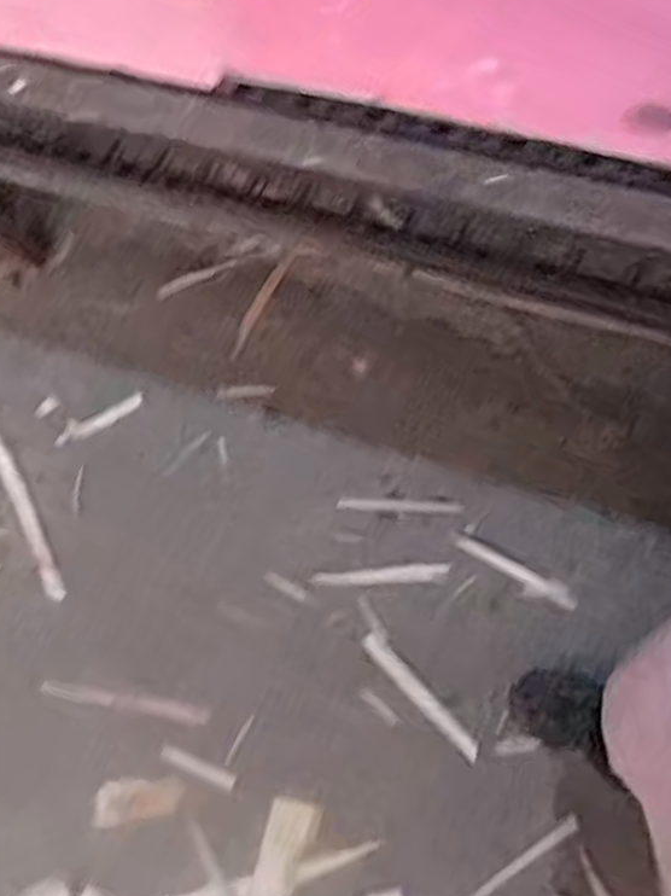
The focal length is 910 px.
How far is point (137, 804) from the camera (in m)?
1.450
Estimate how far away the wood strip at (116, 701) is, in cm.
150.3
